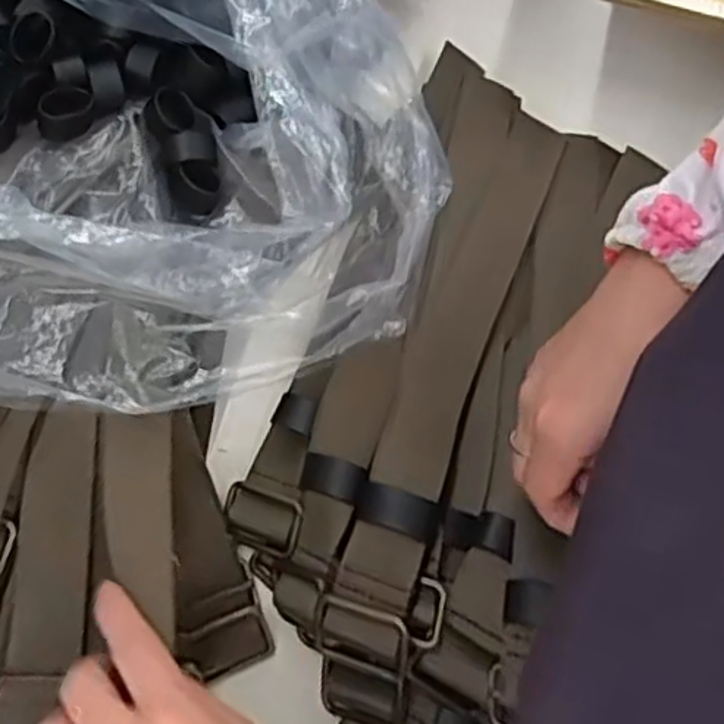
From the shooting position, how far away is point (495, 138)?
522 mm

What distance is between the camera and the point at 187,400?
39.9cm

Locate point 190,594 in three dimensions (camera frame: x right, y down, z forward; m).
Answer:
(-0.086, 0.110, 0.432)

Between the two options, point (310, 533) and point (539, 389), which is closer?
point (539, 389)

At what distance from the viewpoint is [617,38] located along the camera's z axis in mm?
528

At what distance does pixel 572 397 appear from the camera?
1.143 ft

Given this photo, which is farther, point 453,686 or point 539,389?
point 453,686

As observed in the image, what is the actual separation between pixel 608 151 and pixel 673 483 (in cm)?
34.9

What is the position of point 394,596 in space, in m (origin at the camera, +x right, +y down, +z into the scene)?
(0.012, 0.102, 0.408)

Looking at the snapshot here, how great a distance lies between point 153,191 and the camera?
45.5 centimetres

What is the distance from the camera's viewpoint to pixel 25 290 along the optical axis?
0.41 m

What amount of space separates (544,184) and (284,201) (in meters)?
0.17

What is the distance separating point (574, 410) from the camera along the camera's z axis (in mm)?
345

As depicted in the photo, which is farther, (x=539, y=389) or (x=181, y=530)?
(x=181, y=530)

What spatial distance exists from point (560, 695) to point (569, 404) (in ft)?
0.42

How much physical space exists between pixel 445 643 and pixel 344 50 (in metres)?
0.31

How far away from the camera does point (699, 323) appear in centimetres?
26.4

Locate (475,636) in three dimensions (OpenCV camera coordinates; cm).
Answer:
(5.0, 12.3, 43.0)

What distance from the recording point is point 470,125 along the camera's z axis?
0.52 m

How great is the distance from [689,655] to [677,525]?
0.03 m

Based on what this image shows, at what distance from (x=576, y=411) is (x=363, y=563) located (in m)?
0.13
